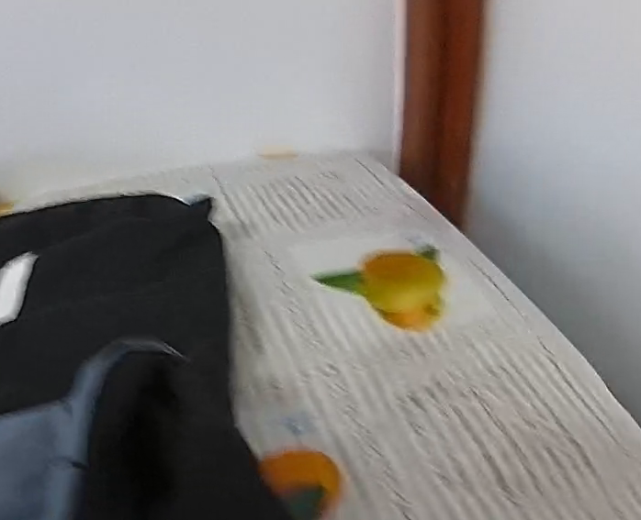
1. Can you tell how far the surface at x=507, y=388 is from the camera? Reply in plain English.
The range from the camera to the surface at x=507, y=388 is 10.7 in.
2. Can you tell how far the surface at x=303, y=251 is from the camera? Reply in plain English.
The range from the camera to the surface at x=303, y=251 is 14.4 in.
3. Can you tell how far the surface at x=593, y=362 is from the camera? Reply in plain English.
The range from the camera to the surface at x=593, y=362 is 15.6 in.
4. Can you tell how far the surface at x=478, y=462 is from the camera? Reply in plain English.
The range from the camera to the surface at x=478, y=462 is 9.2 in.
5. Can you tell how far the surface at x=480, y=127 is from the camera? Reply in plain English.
The range from the camera to the surface at x=480, y=127 is 19.3 in.
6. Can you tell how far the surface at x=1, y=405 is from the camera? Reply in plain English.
The range from the camera to the surface at x=1, y=405 is 8.6 in.
